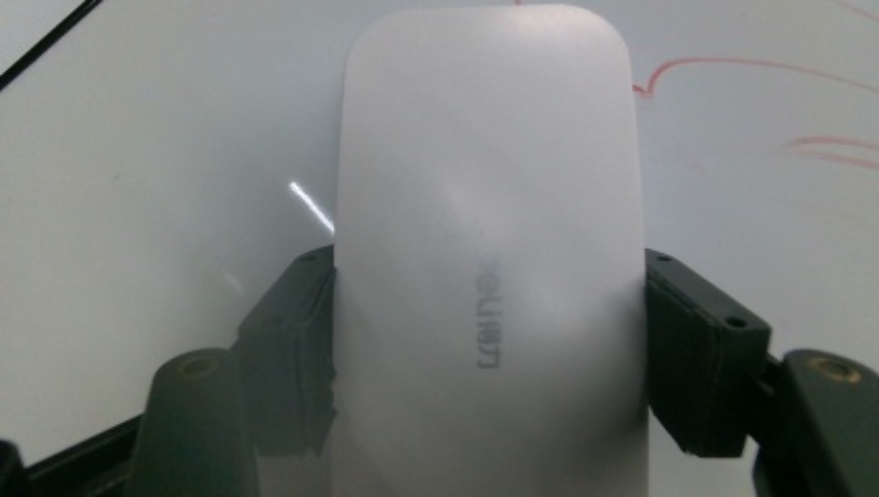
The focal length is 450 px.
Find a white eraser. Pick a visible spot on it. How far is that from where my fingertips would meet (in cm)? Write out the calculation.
Where the fingertips would meet: at (474, 274), depth ≈ 11.2 cm
White eraser: at (490, 305), depth ≈ 8.4 cm
Forward = object depth − fingertip depth = 8.4 − 11.2 = -2.8 cm
Right of the fingertips ≈ 0.1 cm
Down from the fingertips ≈ 0.4 cm
Total distance = √(forward² + right² + down²) = √((-2.8)² + 0.1² + 0.4²) = 2.8 cm
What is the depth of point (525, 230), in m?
0.085
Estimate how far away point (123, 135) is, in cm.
13.1
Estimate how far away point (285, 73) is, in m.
0.132
